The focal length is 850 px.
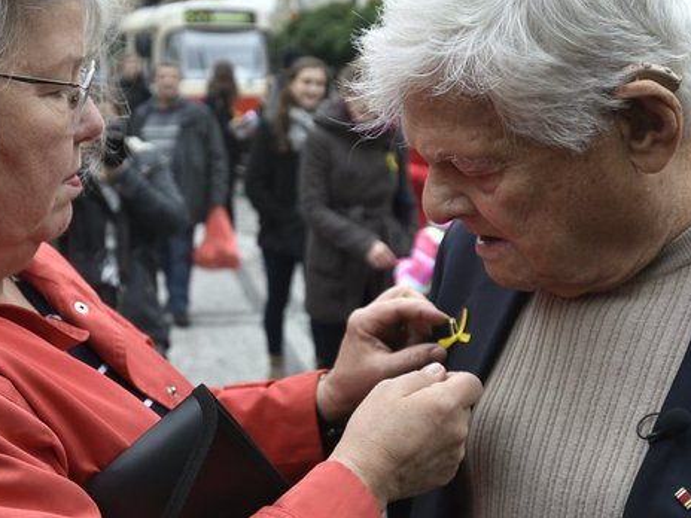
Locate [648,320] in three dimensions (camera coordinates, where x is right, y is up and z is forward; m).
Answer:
(0.43, -0.09, 1.29)

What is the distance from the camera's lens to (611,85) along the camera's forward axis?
1118 millimetres

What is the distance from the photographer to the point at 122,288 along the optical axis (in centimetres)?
368

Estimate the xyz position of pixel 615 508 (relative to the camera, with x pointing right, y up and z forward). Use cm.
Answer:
(37, -34, 124)

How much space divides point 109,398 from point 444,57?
25.6 inches

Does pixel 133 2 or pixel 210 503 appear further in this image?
pixel 133 2

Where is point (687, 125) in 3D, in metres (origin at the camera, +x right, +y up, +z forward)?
(0.46, 0.18, 1.20)

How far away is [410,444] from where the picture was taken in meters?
1.17

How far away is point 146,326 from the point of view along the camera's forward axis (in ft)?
12.7

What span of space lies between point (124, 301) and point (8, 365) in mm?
2820

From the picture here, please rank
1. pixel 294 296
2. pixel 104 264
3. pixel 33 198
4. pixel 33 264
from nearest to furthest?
pixel 33 198, pixel 33 264, pixel 104 264, pixel 294 296

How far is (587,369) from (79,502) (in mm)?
762

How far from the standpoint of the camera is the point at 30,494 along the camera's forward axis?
916 mm

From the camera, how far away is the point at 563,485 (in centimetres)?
129

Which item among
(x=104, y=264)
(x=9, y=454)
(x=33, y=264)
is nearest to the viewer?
(x=9, y=454)

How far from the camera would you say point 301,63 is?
5.19m

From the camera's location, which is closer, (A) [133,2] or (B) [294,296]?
(A) [133,2]

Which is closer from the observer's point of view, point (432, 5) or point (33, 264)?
point (432, 5)

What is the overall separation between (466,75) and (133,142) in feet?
9.08

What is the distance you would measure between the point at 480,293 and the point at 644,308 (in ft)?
1.08

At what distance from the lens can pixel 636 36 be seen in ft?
3.66

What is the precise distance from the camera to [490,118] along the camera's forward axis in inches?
45.4

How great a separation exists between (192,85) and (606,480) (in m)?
12.5
